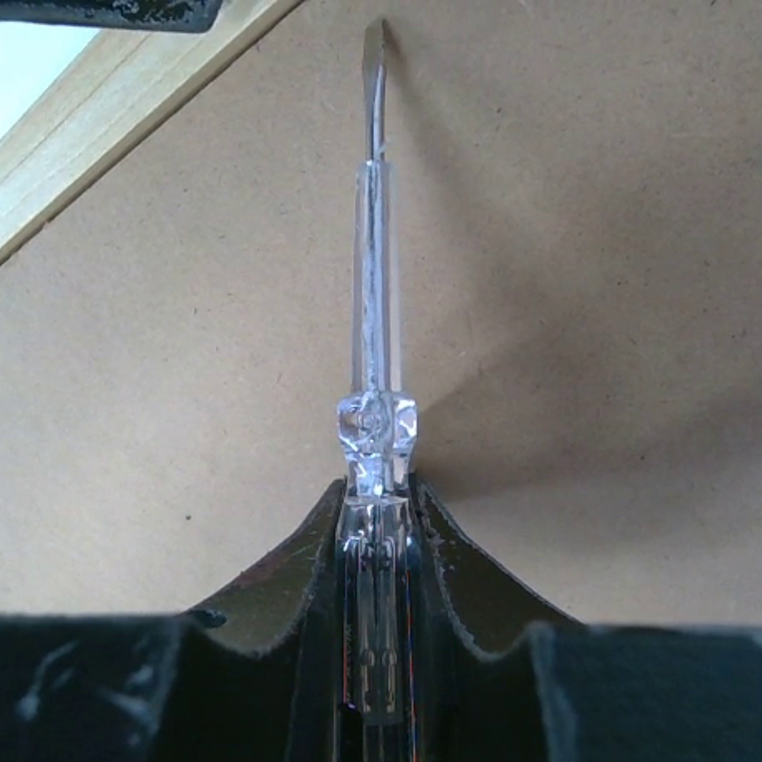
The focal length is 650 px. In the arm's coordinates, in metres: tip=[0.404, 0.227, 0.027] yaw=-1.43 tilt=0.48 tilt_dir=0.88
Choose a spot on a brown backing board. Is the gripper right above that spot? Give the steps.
Brown backing board: at (668, 208)
Where the gripper would land: (395, 472)
Error right in the image ≈ 0.048 m
Error up in the image ≈ 0.068 m
Image right, in the arm's axes = (cos(yaw), sin(yaw)) = (cos(-1.43), sin(-1.43)) = (0.140, -0.990)
Image up, in the arm's axes = (-sin(yaw), cos(yaw)) = (0.990, 0.140)
Move = error right * image right + error up * image up = 0.048 * (0.140, -0.990) + 0.068 * (0.990, 0.140) = (0.074, -0.038) m
Target = tip + move = (0.404, 0.227) + (0.074, -0.038) = (0.478, 0.189) m
Distance to move = sqrt(0.074^2 + (-0.038)^2) = 0.083 m
Lined up (within 0.02 m)? 0.083 >= 0.02, so no
